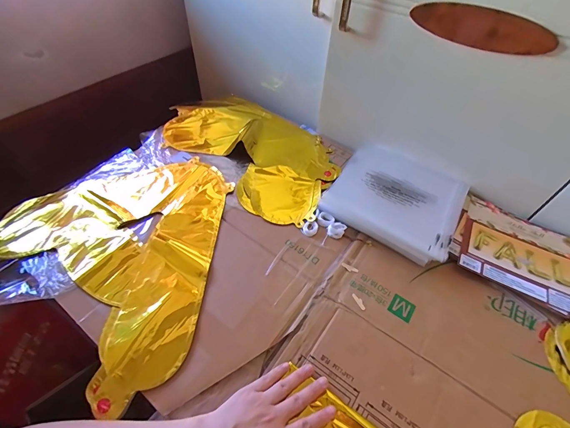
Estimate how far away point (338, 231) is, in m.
0.52
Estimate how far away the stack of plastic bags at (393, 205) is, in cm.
57.2
